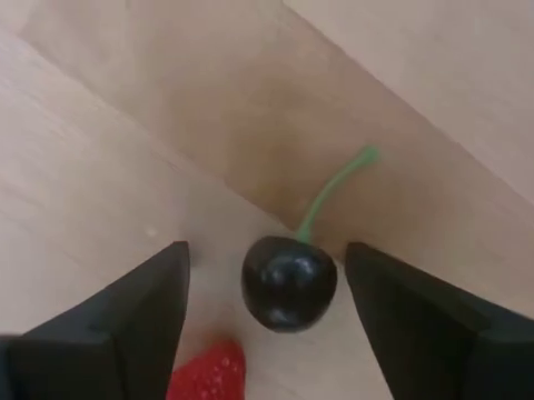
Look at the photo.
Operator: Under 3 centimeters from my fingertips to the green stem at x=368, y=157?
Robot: No.
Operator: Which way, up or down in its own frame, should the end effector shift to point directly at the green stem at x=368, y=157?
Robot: up
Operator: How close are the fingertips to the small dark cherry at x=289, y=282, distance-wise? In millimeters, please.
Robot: 13
